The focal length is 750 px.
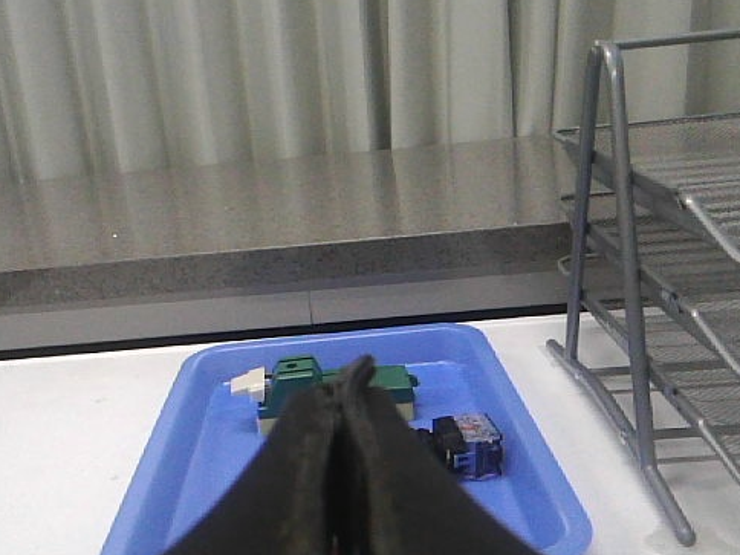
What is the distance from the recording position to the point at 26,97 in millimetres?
1221

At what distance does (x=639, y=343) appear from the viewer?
1.510ft

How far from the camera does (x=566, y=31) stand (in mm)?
1222

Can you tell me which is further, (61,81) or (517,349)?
(61,81)

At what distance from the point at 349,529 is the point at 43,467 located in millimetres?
525

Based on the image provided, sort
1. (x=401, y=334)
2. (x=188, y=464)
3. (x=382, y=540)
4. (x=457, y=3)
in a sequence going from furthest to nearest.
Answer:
(x=457, y=3) → (x=401, y=334) → (x=188, y=464) → (x=382, y=540)

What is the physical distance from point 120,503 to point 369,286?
0.36 metres

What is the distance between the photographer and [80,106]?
1.27m

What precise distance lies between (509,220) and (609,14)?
670 mm

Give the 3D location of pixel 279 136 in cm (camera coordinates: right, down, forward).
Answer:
(-15.5, -23.9, 126.4)

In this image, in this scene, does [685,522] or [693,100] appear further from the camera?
[693,100]

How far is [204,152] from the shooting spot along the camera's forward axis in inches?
49.75

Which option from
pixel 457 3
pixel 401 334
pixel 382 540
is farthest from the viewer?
pixel 457 3

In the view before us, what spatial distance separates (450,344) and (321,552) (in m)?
0.59

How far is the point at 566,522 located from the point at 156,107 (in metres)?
1.07

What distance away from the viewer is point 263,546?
0.240ft

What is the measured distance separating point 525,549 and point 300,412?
42 mm

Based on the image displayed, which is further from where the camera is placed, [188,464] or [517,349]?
[517,349]

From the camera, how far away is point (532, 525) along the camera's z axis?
17.17 inches

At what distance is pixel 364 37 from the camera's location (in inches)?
47.79

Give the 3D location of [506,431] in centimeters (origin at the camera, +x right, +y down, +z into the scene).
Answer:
(9.1, 10.3, 50.9)

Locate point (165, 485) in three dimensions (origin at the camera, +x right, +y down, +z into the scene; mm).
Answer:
(-133, 136, 489)

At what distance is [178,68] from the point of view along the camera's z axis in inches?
48.57
